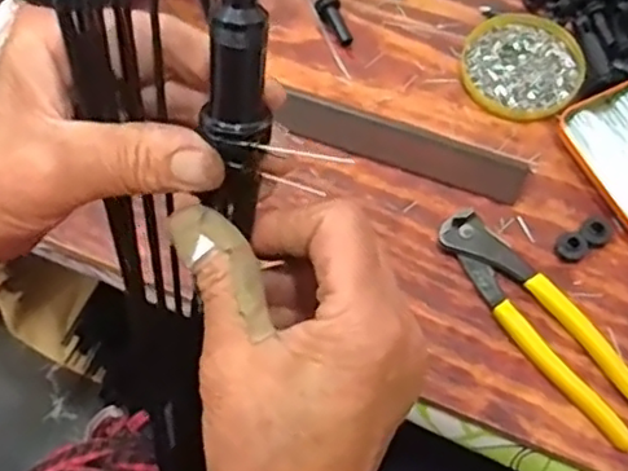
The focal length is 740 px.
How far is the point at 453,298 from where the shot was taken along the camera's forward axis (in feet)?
1.480

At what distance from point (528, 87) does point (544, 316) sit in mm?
169

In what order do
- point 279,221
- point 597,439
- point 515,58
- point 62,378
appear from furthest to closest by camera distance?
point 62,378 → point 515,58 → point 597,439 → point 279,221

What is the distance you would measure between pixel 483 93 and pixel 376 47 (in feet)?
0.287

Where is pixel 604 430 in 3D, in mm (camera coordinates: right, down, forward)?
(161, 108, 401)

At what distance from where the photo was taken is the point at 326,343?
241 mm

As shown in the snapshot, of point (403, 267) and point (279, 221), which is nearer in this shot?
point (279, 221)

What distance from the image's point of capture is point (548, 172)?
1.598 ft

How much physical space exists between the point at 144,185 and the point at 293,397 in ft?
0.291

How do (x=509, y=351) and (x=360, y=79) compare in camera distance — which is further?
(x=360, y=79)

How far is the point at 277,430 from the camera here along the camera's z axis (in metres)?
0.237

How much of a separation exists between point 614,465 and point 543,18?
12.43 inches

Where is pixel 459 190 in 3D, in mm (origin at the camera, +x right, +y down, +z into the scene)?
(95, -29, 483)

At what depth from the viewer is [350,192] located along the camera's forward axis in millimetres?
489

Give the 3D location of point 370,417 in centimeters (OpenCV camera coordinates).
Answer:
(1.9, 6.0, 24.2)

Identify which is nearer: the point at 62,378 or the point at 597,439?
the point at 597,439

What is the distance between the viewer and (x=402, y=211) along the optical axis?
478mm

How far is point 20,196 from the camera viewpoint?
240mm

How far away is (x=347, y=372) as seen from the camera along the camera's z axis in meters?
0.238

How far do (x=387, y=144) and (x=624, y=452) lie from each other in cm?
24.1

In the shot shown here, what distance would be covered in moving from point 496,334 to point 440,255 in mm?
61

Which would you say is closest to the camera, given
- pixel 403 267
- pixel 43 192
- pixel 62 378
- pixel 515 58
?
pixel 43 192

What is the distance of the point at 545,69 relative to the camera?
518 mm
